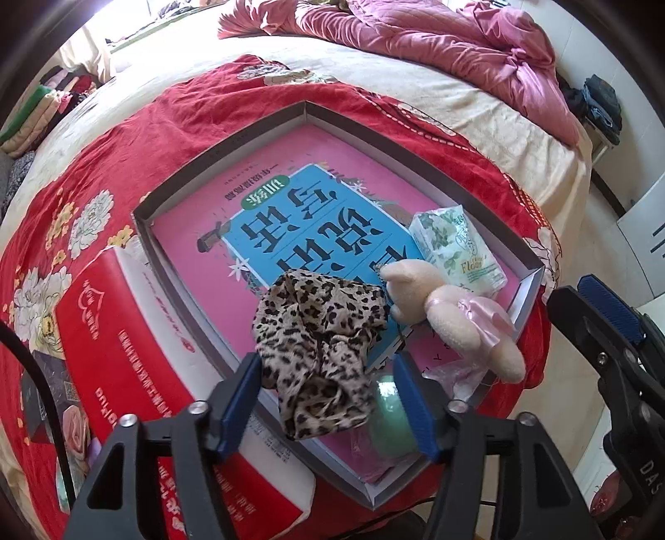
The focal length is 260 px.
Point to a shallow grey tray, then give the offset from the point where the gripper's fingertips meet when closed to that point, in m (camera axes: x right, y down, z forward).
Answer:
(225, 160), offset (-0.108, -0.168, 0.092)

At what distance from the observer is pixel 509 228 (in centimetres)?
17.1

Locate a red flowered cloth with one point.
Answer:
(96, 166)

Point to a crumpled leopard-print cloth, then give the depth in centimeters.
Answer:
(320, 337), 13.3 centimeters

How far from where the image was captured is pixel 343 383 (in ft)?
0.365

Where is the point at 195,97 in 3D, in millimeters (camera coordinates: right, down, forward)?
(-231, -332, 298)

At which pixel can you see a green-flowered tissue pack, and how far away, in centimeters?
(457, 245), 16.7 centimeters

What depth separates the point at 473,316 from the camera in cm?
11.3

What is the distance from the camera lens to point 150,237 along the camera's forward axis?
190 millimetres

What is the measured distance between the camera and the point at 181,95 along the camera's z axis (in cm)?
30.7

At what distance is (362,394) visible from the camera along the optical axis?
4.38 inches

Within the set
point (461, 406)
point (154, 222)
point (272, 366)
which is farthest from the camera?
point (154, 222)

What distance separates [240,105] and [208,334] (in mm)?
309

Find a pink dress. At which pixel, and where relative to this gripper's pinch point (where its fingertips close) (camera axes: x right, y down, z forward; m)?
(488,319), offset (0.080, -0.020, -0.020)

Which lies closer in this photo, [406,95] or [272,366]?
[272,366]

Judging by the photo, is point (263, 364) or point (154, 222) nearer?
point (263, 364)

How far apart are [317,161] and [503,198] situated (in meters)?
0.202

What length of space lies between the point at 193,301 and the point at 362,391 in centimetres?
14.4

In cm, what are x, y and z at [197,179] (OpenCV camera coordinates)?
(-13.2, -11.1, 21.3)

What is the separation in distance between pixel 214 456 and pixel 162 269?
0.163 metres

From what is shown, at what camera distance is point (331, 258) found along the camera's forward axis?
19.2 cm

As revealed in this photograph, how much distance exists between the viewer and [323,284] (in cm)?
14.9
